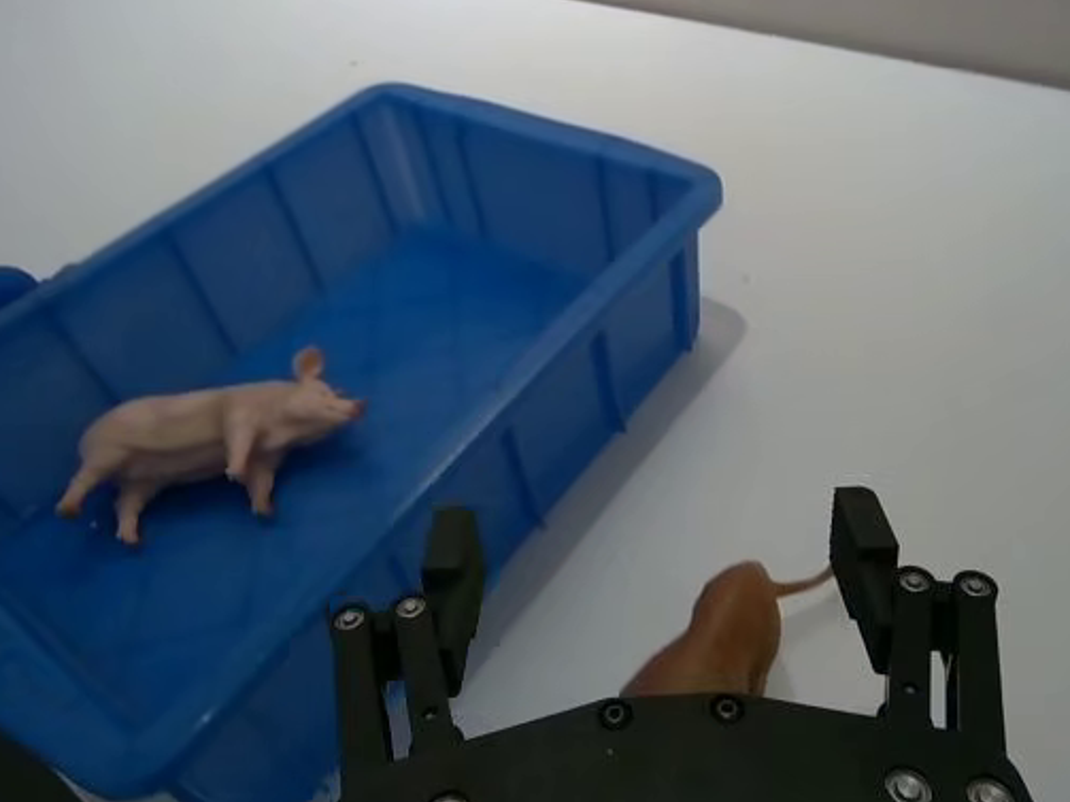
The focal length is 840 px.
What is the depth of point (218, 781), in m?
0.186
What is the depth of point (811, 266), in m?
0.364
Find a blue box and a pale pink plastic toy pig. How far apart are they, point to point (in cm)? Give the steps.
Blue box: at (488, 264), depth ~ 37.9 cm
Pale pink plastic toy pig: at (160, 443), depth ~ 28.1 cm
Offset across the image ~ 11.5 cm
Depth offset = 37.9 - 28.1 = 9.8 cm
Total distance = sqrt(offset across the image**2 + depth offset**2) = sqrt(11.5**2 + 9.8**2) = 15.1 cm
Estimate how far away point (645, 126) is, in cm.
46.4
